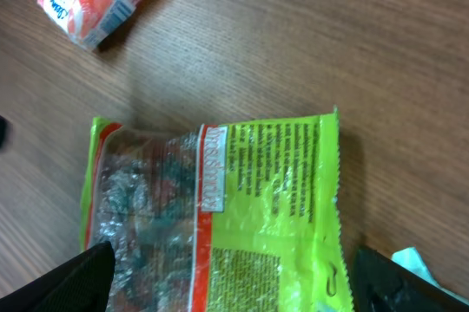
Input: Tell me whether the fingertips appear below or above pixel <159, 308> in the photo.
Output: Above.
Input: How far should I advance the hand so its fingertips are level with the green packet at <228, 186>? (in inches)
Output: 2.0 in.
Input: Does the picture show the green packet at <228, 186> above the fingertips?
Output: Yes.
